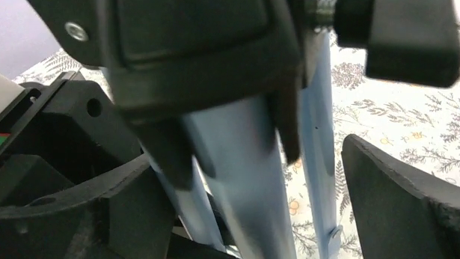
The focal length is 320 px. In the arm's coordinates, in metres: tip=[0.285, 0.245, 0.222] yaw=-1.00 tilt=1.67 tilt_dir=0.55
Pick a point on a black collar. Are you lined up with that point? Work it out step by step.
Black collar: at (193, 31)
Where the gripper would land if lowered vertically: below the image
Offset right in the image ≈ 0.004 m
Offset up in the image ≈ -0.055 m (measured parallel to the ground, though from here the point appears above the landing spot)
Image right, in the arm's axes = (cos(yaw), sin(yaw)) = (cos(-1.00), sin(-1.00)) = (0.540, -0.841)
Image up, in the arm's axes = (-sin(yaw), cos(yaw)) = (0.841, 0.540)
Move = offset right · image right + offset up · image up = 0.004 · (0.540, -0.841) + (-0.055) · (0.841, 0.540) = (-0.044, -0.033) m
Goal = tip + move = (0.285, 0.245) + (-0.044, -0.033) = (0.241, 0.212) m
Length of the move = √((-0.044)² + (-0.033)²) = 0.055 m
Lined up (within 0.02 m)? 0.055 ≥ 0.02, so no
